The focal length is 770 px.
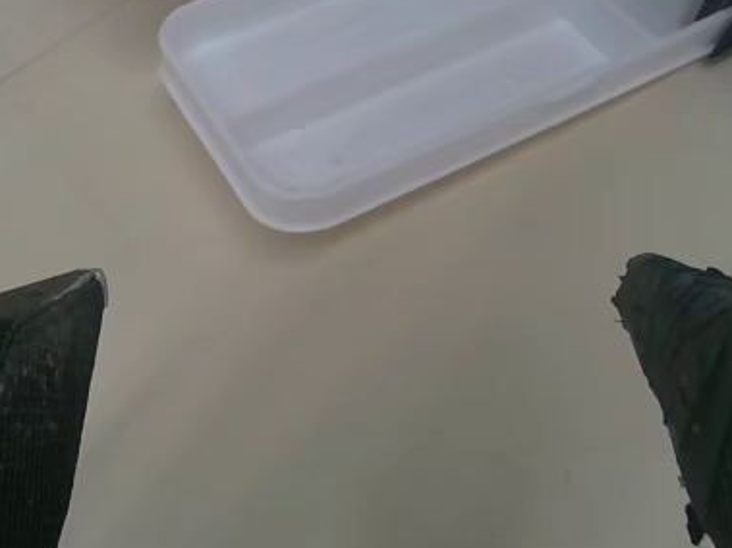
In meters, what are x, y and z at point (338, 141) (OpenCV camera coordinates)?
(-0.010, -0.048, 0.273)

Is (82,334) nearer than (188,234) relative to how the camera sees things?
Yes

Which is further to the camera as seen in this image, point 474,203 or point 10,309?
point 474,203

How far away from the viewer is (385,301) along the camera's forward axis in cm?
24.4

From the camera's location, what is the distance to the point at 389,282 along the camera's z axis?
248 mm

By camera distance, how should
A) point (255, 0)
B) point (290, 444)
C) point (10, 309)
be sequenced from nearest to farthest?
point (10, 309) → point (290, 444) → point (255, 0)

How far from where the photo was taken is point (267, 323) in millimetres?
241

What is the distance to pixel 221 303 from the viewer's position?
244 millimetres

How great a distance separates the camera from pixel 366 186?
0.809 ft

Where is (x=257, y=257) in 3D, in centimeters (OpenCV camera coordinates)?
(-3.6, -0.6, 25.2)

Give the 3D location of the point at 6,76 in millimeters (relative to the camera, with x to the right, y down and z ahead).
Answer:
(-148, -82, 300)

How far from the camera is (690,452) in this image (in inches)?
3.49

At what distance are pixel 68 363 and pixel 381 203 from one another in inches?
7.02

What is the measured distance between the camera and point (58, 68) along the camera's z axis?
11.87 inches

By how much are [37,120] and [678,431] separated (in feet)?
0.878

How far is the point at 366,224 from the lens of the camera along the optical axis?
0.847ft

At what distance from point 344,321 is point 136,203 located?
3.46 inches

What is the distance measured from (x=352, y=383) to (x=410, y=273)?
0.042 meters

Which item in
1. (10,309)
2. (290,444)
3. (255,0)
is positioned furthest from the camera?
(255,0)

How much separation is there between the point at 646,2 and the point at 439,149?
0.406 ft

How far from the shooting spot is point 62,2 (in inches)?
12.68

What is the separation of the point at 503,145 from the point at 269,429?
0.404 ft

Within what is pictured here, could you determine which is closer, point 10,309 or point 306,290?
point 10,309
